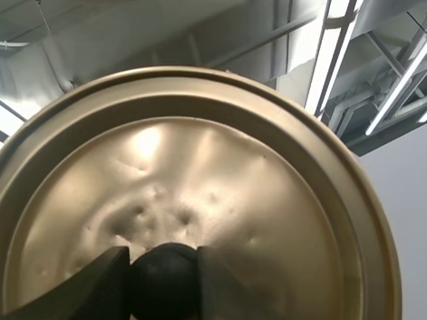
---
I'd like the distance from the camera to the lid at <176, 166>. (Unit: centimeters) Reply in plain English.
About 14 cm from the camera.
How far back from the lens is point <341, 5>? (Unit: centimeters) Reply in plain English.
Roughly 98 cm.
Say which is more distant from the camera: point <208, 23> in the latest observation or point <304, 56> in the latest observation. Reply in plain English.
Point <304, 56> in the latest observation is deeper.
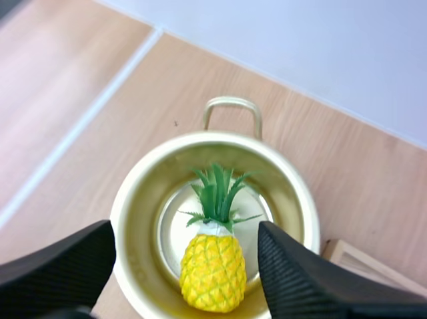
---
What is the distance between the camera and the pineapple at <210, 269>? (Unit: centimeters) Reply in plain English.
20 cm.
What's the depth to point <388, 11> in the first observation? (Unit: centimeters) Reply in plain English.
210 cm.
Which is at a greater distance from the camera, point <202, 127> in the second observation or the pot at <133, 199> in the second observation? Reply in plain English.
Point <202, 127> in the second observation is further.
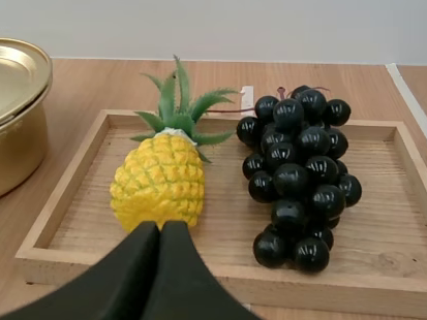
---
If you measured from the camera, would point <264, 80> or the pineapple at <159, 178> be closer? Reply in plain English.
The pineapple at <159, 178> sits closer.
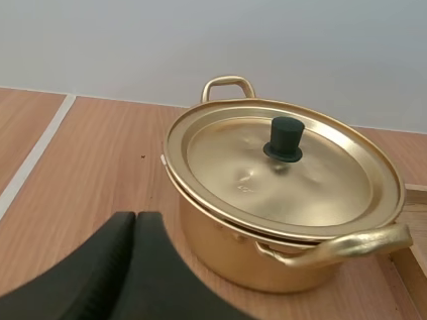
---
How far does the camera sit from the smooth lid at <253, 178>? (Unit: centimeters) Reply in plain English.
Somewhere near 27 cm.
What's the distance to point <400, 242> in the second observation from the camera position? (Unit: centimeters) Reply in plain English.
Roughly 26 cm.
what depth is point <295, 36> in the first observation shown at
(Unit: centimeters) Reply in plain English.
Roughly 184 cm from the viewpoint.
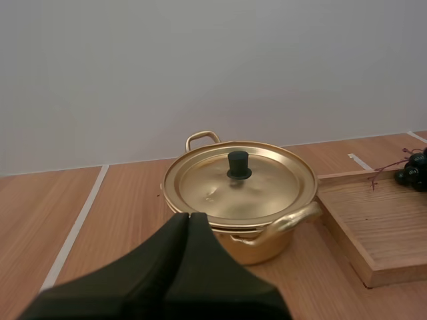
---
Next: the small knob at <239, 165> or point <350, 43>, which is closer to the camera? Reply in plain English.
The small knob at <239, 165> is closer.
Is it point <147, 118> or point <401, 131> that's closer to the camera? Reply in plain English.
The nearer one is point <147, 118>.
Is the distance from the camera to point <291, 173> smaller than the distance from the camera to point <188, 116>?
yes
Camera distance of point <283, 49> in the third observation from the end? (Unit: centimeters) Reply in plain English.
46 cm from the camera.
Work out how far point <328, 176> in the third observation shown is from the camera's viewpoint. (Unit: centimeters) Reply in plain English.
I'd estimate 24 cm.
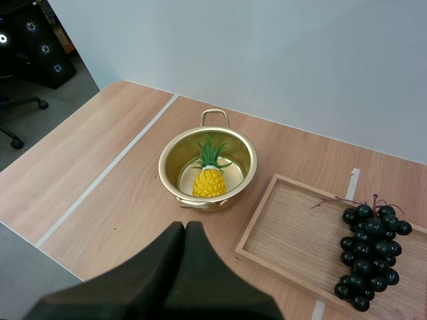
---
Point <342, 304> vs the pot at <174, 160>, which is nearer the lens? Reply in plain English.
That's point <342, 304>.
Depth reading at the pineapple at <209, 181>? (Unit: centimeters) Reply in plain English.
Depth: 42 cm.
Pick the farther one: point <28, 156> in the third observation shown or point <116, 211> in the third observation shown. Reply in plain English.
It would be point <28, 156> in the third observation shown.
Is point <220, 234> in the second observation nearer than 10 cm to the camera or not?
no
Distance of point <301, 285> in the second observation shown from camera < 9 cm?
yes
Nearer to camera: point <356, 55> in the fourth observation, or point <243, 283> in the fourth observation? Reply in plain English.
Pretty sure it's point <243, 283> in the fourth observation.
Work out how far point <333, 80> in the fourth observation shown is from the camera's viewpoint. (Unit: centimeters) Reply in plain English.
47 cm, roughly.
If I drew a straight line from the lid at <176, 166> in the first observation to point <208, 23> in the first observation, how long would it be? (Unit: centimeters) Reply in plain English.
Around 158 cm, point to point.
